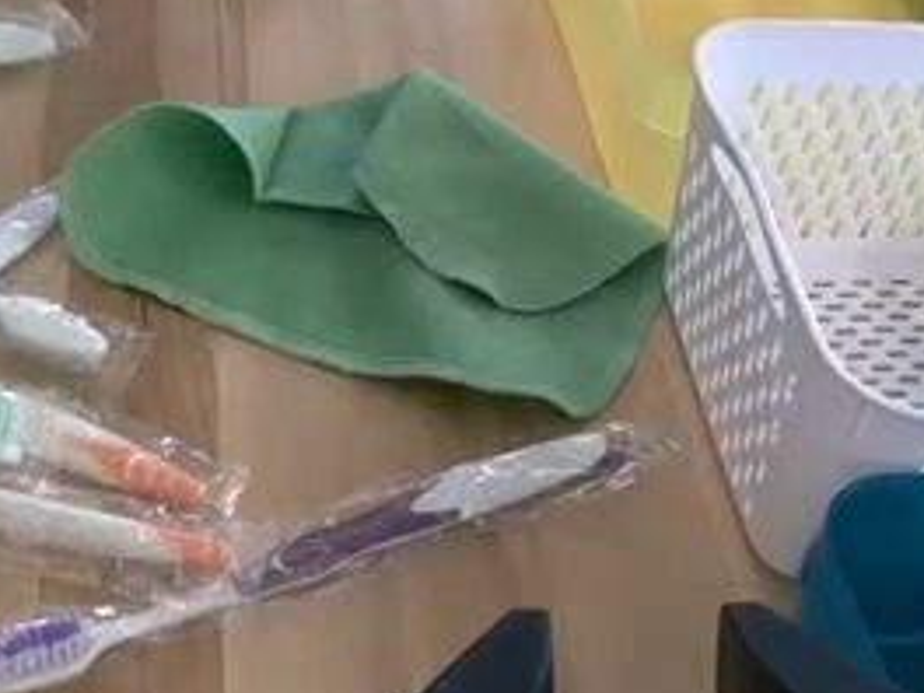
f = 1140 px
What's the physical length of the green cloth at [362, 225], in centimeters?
~17.6 cm.
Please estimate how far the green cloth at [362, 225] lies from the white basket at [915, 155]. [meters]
~0.179 m.
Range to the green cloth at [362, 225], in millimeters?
~363 mm.
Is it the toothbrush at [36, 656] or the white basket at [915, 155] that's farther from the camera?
The white basket.
